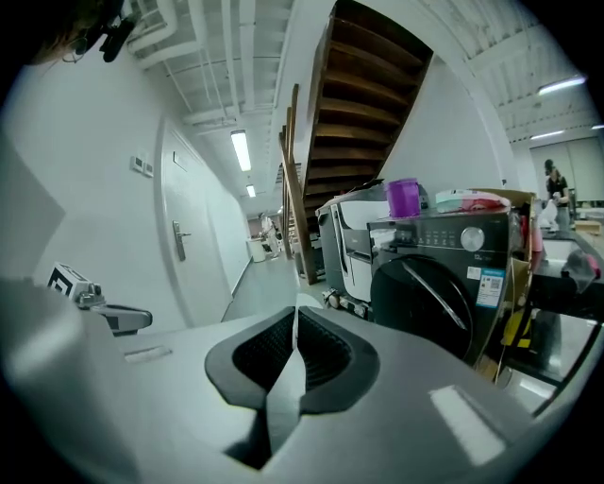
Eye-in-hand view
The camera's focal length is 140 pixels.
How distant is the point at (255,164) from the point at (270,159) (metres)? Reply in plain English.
The Euclidean distance from the point at (270,159) to the point at (255,164) measures 0.504 m.

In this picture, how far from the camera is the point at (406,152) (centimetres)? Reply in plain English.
The point at (406,152) has a depth from the camera of 141.5 cm.

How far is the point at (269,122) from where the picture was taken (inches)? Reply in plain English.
The depth of the point at (269,122) is 71.5 in.

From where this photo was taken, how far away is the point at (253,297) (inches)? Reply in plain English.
Measured from the camera, the point at (253,297) is 77.2 in away.

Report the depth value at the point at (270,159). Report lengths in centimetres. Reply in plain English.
Seen from the camera, the point at (270,159) lies at a depth of 281.1 cm.

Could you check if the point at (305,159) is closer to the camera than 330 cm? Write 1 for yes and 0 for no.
1

